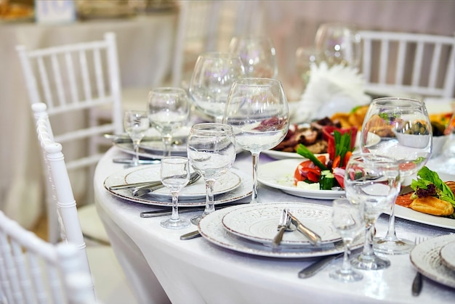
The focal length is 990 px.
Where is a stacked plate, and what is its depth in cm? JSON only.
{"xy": [264, 228], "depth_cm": 148.1}
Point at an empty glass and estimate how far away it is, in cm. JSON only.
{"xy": [258, 117], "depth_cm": 158.8}
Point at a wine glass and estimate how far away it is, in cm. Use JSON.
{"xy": [400, 145], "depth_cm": 152.7}
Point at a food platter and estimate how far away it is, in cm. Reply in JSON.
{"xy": [286, 180], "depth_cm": 172.6}
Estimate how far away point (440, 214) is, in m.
1.557
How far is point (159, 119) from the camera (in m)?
1.851
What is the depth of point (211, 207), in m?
1.584
